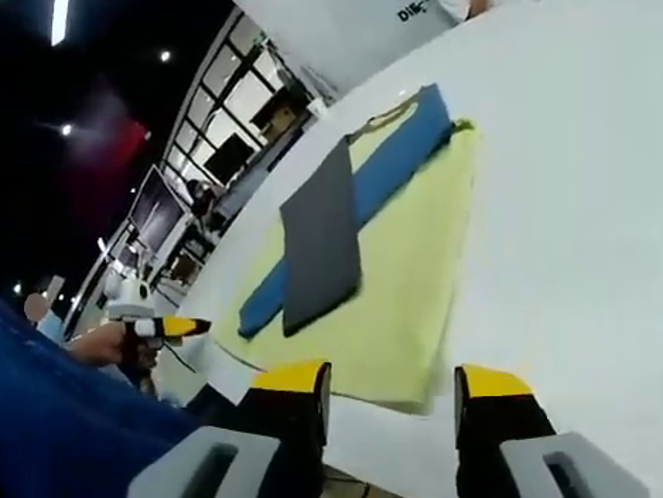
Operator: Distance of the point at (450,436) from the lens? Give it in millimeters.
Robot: 101 mm
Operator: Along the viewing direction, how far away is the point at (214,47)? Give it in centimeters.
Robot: 334.6 cm
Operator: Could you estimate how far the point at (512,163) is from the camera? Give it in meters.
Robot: 0.177 m
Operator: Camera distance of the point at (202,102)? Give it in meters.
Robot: 4.329 m
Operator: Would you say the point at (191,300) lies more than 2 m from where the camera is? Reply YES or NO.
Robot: NO
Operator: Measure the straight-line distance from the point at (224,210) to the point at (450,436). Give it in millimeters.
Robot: 3303 mm
